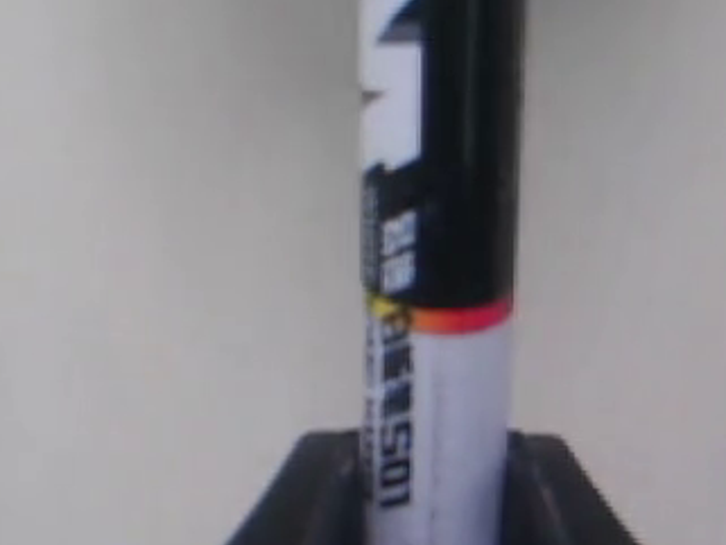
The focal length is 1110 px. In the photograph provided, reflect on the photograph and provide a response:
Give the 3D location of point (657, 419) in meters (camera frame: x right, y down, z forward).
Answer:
(0.043, 0.021, 0.161)

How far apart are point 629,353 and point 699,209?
0.078ft

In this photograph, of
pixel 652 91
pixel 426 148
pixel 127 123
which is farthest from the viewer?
pixel 127 123

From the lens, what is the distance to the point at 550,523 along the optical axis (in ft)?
0.313

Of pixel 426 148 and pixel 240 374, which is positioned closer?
pixel 426 148

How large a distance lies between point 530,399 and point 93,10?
92 millimetres

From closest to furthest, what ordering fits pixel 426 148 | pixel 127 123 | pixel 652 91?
pixel 426 148 → pixel 652 91 → pixel 127 123

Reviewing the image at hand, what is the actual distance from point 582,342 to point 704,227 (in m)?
0.025

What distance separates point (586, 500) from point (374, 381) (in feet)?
0.072

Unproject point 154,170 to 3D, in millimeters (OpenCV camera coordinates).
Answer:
(-34, -17, 182)

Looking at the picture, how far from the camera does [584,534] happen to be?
0.094 metres

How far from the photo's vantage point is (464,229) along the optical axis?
0.093m

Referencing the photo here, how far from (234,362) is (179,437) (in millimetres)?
18

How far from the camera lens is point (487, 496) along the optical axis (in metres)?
0.104

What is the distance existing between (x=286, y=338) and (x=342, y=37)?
0.162 ft

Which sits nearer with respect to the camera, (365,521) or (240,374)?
(365,521)

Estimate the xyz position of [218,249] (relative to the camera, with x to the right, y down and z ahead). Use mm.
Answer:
(-23, -4, 181)

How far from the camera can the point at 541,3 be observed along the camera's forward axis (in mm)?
151

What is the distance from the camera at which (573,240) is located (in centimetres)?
15.8

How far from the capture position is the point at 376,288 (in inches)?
3.87

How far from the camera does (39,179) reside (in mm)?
191

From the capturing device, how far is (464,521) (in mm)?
103
